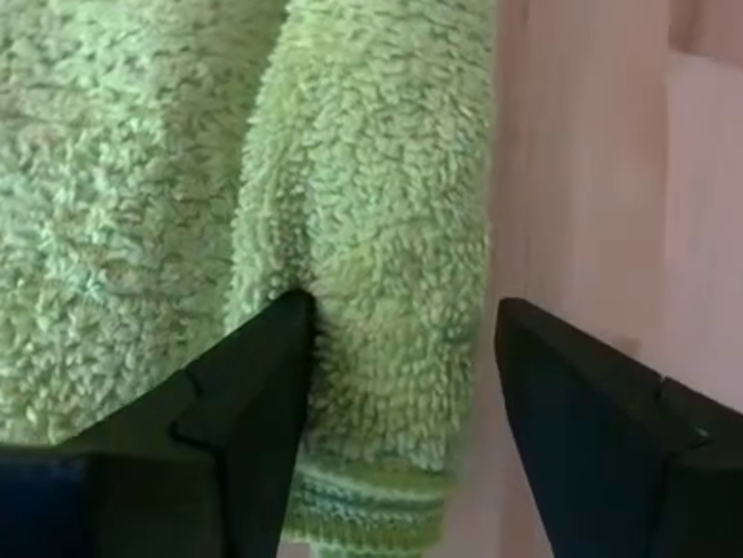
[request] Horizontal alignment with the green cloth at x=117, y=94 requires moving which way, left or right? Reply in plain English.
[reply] From the hand's current position, the green cloth at x=117, y=94 is to the left.
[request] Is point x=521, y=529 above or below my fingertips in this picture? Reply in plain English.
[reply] Point x=521, y=529 appears below the fingertips in the picture.
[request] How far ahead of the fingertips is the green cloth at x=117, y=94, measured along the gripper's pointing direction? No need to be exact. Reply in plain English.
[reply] Only counting the approach direction, the green cloth at x=117, y=94 is forward of the fingertip plane by 8 millimetres.
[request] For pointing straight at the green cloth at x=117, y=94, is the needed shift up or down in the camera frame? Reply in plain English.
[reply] In my own camera frame, to point at the green cloth at x=117, y=94 I have to go up.
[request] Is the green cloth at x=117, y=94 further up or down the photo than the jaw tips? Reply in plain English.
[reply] In the photo, the green cloth at x=117, y=94 appears further up.
